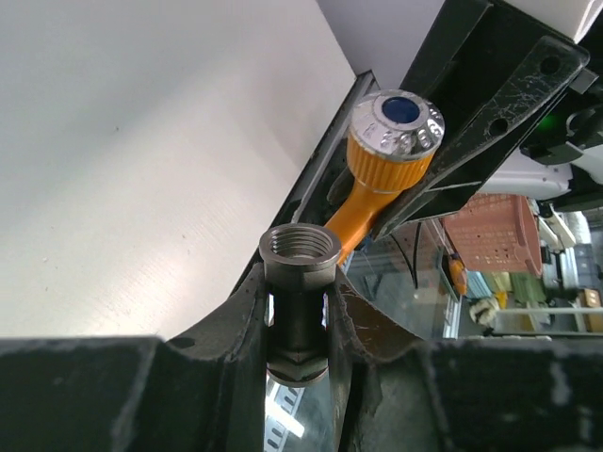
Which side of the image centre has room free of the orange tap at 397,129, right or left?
left
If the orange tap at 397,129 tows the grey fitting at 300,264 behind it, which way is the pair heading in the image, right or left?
right
